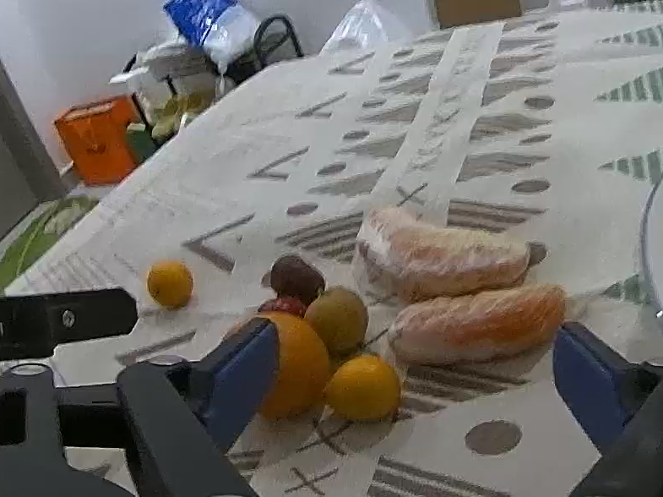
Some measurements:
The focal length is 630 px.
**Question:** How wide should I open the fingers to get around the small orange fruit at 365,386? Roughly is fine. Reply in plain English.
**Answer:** 0.03 m wide.

